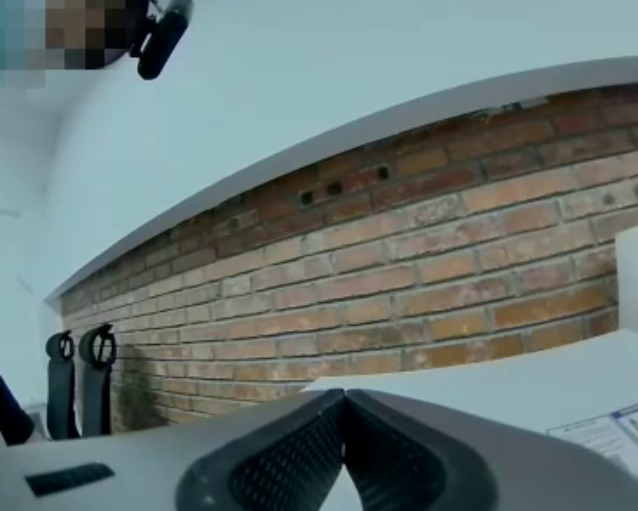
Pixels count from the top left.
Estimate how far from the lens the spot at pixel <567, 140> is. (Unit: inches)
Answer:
The spot at pixel <567, 140> lies at roughly 14.9 inches from the camera.
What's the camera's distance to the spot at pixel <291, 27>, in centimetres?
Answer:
The spot at pixel <291, 27> lies at roughly 54.8 centimetres from the camera.
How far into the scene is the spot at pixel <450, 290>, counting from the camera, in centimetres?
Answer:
Seen from the camera, the spot at pixel <450, 290> lies at a depth of 47.5 centimetres.
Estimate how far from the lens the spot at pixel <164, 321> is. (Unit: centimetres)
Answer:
In this image, the depth of the spot at pixel <164, 321> is roughly 88.4 centimetres.
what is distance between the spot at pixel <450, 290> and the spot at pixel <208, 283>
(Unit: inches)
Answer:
Going straight from the spot at pixel <450, 290> to the spot at pixel <208, 283> covers 26.4 inches.
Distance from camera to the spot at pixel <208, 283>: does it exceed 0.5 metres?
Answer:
Yes.
